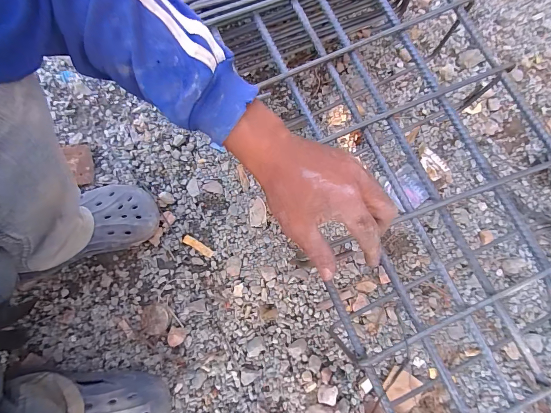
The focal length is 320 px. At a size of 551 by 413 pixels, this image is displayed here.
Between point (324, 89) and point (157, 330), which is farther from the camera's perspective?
point (324, 89)

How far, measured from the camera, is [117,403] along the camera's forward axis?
445 millimetres

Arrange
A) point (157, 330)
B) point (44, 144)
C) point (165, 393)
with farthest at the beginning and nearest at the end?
point (157, 330) → point (165, 393) → point (44, 144)

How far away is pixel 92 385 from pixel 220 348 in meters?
0.182

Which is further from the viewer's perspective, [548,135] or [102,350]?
[548,135]

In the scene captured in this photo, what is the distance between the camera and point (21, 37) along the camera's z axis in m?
0.187

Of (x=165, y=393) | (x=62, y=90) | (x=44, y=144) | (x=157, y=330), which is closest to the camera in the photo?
(x=44, y=144)

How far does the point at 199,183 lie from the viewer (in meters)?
0.576

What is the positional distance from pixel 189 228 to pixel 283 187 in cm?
34.5

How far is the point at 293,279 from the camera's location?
54.2 centimetres

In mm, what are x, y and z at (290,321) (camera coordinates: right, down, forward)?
(25, 191, 533)

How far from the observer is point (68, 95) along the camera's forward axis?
60.1cm

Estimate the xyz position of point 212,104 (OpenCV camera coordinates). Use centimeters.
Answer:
(-4.9, -7.9, 24.5)

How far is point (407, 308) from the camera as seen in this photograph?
0.349 m

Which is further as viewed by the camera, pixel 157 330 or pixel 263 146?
pixel 157 330

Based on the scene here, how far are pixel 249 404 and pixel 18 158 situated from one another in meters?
0.459

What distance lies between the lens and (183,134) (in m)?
0.595

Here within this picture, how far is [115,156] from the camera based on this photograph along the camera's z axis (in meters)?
0.581

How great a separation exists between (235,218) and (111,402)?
319 millimetres

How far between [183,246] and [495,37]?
0.740m

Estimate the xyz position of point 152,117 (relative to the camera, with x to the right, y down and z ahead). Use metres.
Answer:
(-0.231, -0.166, 0.599)

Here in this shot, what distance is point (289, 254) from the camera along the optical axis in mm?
551

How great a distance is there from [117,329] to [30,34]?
0.456 metres
